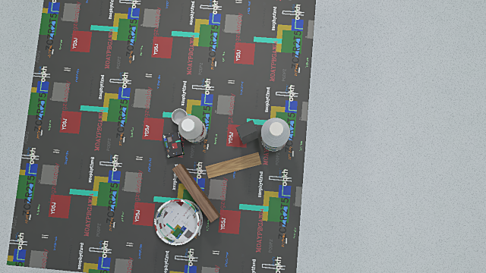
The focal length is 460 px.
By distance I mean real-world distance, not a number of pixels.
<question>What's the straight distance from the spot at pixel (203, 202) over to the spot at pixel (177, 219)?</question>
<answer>10 cm</answer>
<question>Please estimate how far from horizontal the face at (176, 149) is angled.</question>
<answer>0 deg</answer>
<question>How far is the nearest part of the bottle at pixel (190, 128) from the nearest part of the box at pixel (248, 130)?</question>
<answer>8 cm</answer>
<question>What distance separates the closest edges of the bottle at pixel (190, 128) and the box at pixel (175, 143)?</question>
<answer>1 cm</answer>
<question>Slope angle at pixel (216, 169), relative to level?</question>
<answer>0 deg</answer>
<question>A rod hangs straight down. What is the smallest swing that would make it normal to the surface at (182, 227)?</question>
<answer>0 deg</answer>
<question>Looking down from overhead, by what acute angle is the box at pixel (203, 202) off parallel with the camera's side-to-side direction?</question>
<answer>53 deg</answer>
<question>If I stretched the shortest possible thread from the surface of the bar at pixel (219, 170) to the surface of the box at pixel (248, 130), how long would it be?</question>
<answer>3 cm</answer>
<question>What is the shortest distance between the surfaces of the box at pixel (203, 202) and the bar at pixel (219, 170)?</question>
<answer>3 cm</answer>
